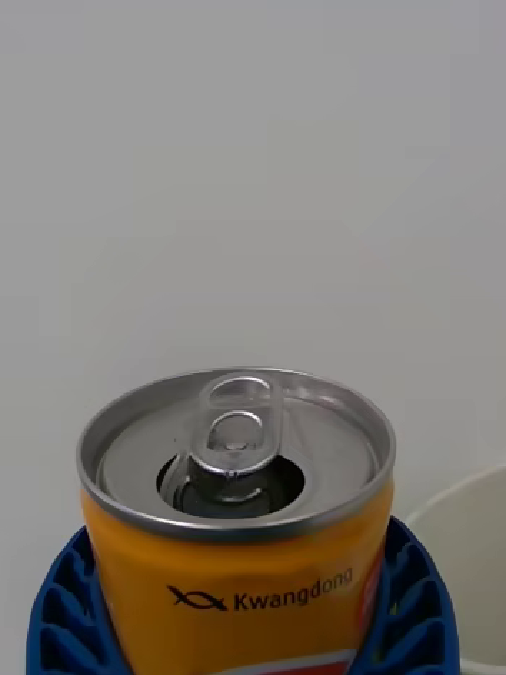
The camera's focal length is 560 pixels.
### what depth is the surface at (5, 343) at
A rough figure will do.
The surface at (5, 343) appears at a camera distance of 20 inches.

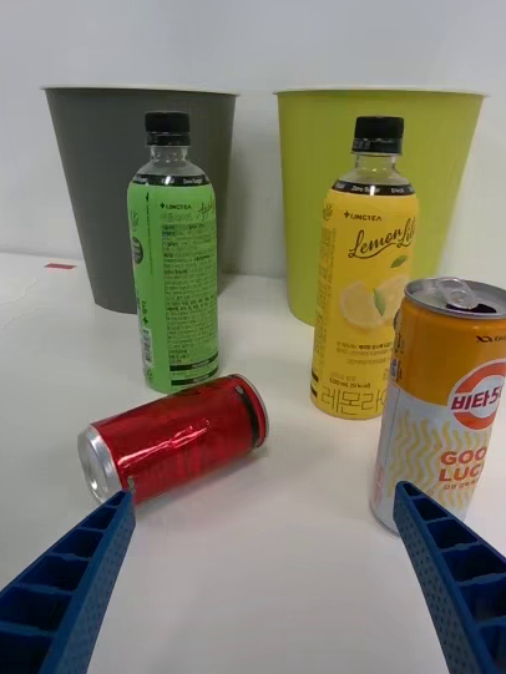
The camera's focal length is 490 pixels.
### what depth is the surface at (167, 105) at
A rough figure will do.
The surface at (167, 105) appears at a camera distance of 18 inches.

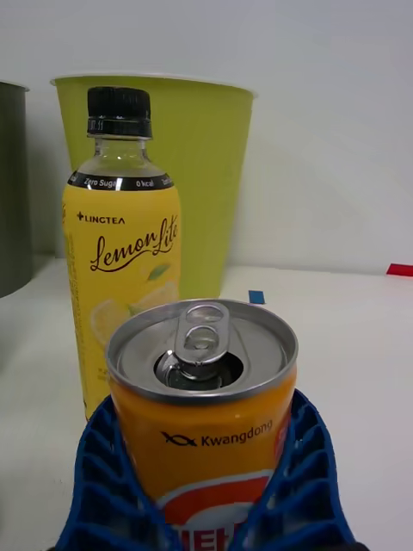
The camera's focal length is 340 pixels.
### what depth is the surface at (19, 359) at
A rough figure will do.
The surface at (19, 359) appears at a camera distance of 12 inches.

